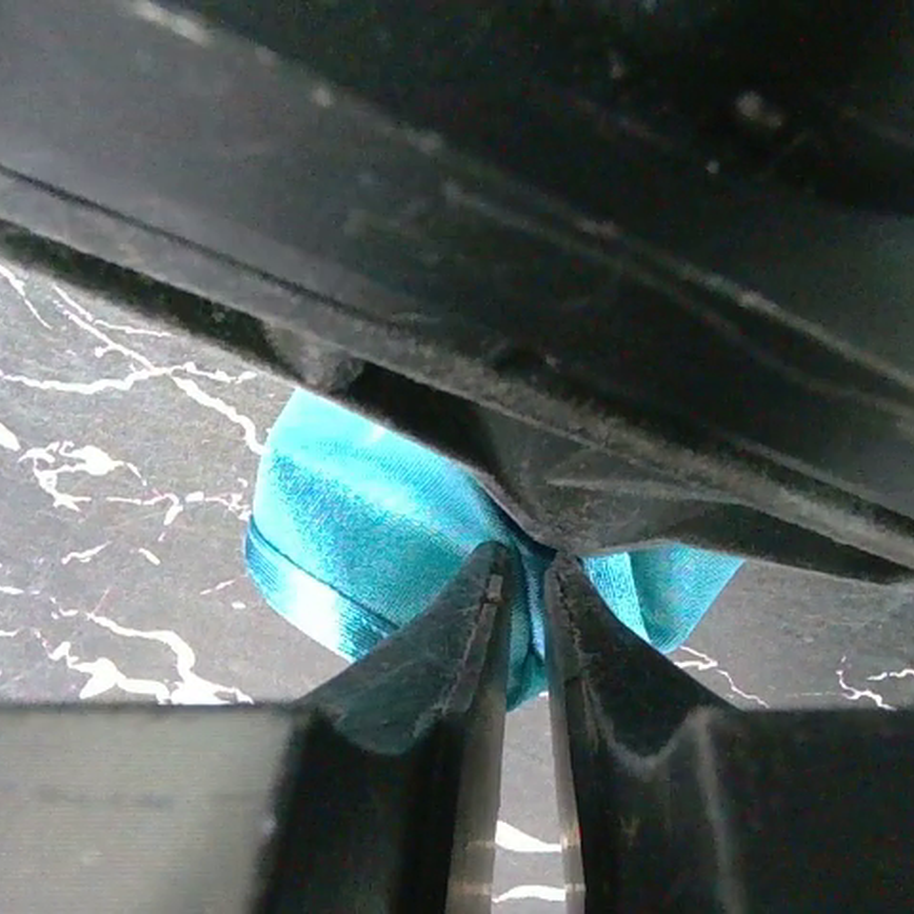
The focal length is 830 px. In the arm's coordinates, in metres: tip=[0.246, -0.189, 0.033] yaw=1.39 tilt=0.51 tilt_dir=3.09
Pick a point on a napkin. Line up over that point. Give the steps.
Napkin: pixel (355, 526)
Going straight down, the gripper lands at: (533, 515)
Gap right in the image ≈ -0.029 m
Gap up in the image ≈ 0.009 m
Image right, in the arm's axes = (cos(yaw), sin(yaw)) = (cos(1.39), sin(1.39)) = (0.180, 0.984)
Image up, in the arm's axes = (-sin(yaw), cos(yaw)) = (-0.984, 0.180)
Move = gap right × image right + gap up × image up = -0.029 × (0.180, 0.984) + 0.009 × (-0.984, 0.180) = (-0.014, -0.027) m
Target = tip + move = (0.246, -0.189) + (-0.014, -0.027) = (0.232, -0.216) m
Distance to move = √((-0.014)² + (-0.027)²) = 0.030 m
Lined up before the move (within 0.02 m)? 0.030 ≥ 0.02, so no
